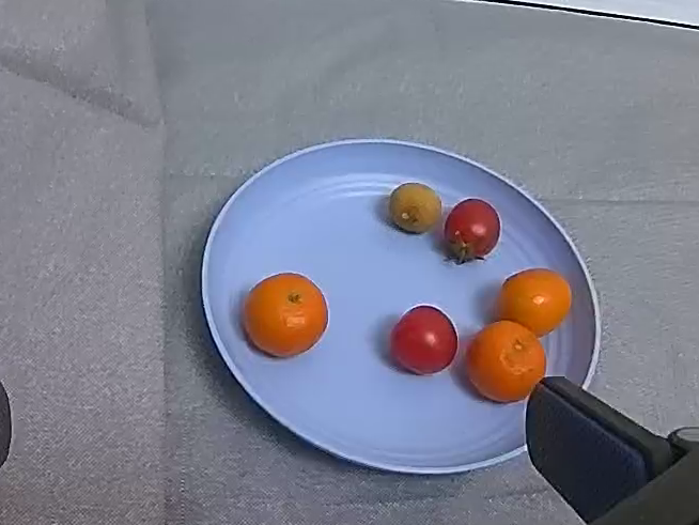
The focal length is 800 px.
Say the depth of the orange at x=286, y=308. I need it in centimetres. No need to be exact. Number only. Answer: 34
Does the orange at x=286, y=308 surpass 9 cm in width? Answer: No.
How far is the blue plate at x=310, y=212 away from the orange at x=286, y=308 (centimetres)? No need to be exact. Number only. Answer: 8
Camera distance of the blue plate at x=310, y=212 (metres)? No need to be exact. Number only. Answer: 0.41
